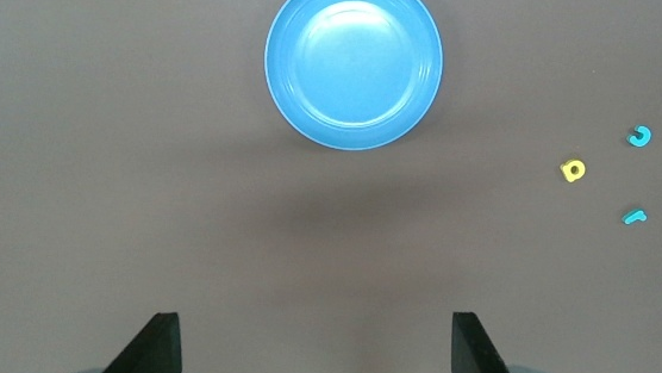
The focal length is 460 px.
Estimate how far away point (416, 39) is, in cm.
52.2
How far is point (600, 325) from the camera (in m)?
0.62
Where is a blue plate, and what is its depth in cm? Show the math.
Location: (355, 60)
Opposite edges: (264, 60), (443, 60)
Size in the image = 443 - 264 = 179 px
Actual size ~ 20.0 cm
Depth = focal length * actual size / size in the image = 460 * 20.0 / 179 = 51.4 cm
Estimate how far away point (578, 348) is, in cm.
62.8
